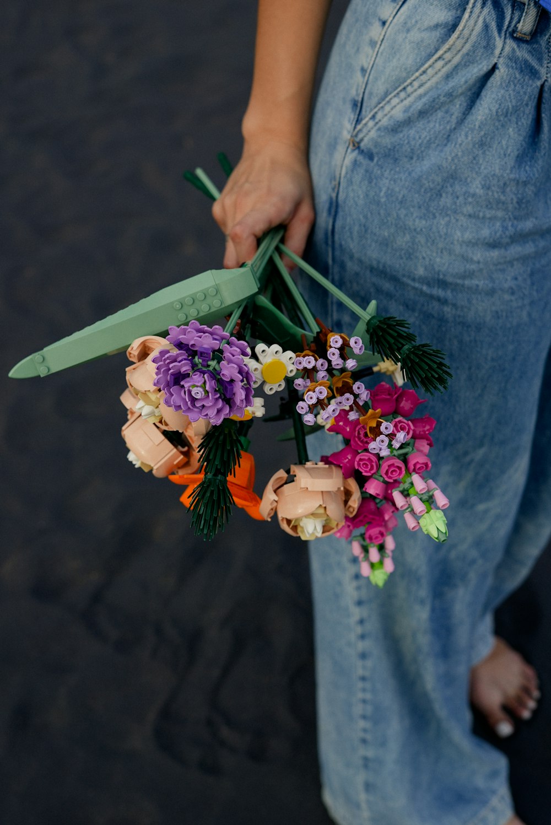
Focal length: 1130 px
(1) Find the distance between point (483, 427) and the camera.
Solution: 101.2 cm
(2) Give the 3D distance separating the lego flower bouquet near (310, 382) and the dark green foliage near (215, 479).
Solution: 10.0 cm
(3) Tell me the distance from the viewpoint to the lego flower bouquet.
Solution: 76.0 cm
